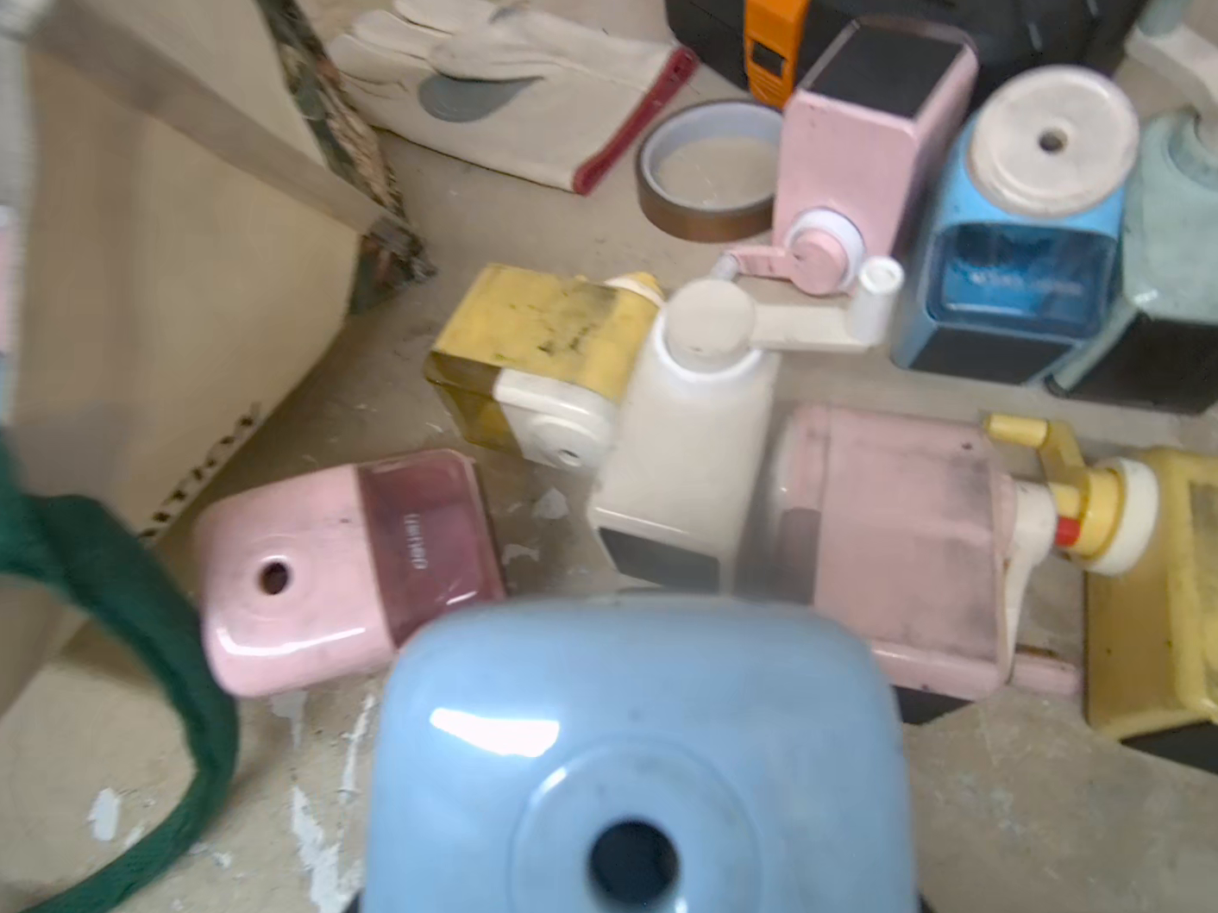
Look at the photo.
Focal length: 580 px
Q1. Someone wants to drag the brown tape roll at x=722, y=119 to the pink sharpener at x=342, y=553. Do they drag it right or left in the picture?
a: left
b: right
A1. a

Q2. With the gripper fingers opening to 110 mm, is the pink sharpener at x=342, y=553 narrow enough to fit between them?
a: No
b: Yes
A2. b

Q3. The pink sharpener at x=342, y=553 is the goal; which way does the brown tape roll at x=722, y=119 move relative to the camera: farther or closer?
a: closer
b: farther
A3. a

Q4. Compared with the brown tape roll at x=722, y=119, is the pink sharpener at x=342, y=553 down or up in the picture?
a: down
b: up
A4. a

